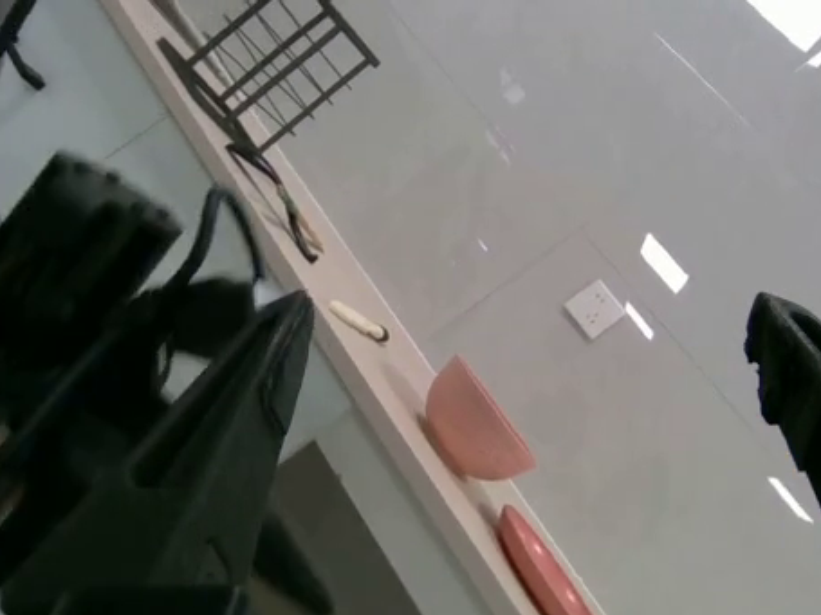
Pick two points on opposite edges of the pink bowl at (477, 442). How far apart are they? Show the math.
Actual size ≈ 12.2 cm
Edges: (434, 383), (504, 479)
Size in the image = sqrt((504 - 434)^2 + (479 - 383)^2) = 119 px
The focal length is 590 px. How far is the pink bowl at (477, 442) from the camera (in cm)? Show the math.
Depth = focal length * actual size / size in the image = 590 * 12.2 / 119 = 60.5 cm
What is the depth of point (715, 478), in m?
0.993
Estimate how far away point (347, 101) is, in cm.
134.0
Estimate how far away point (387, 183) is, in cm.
126.7
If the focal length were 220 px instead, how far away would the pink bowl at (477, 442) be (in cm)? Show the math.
Depth = focal length * actual size / size in the image = 220 * 12.2 / 119 = 22.6 cm
